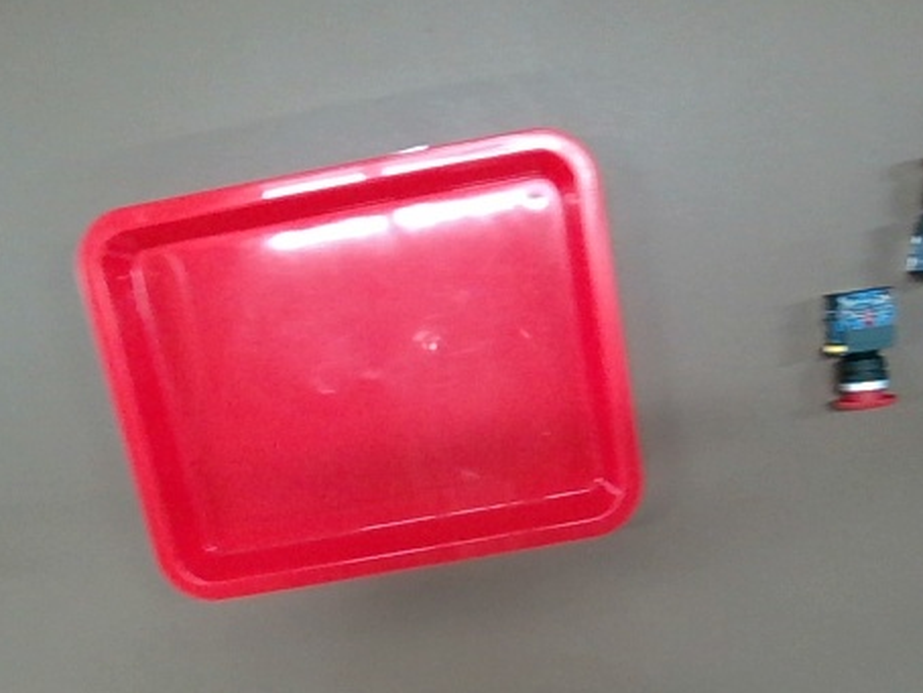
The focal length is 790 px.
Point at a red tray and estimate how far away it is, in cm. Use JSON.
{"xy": [368, 364], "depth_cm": 53.5}
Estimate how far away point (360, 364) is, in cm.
53.5
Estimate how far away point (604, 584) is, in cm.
56.9
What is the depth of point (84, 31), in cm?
49.5
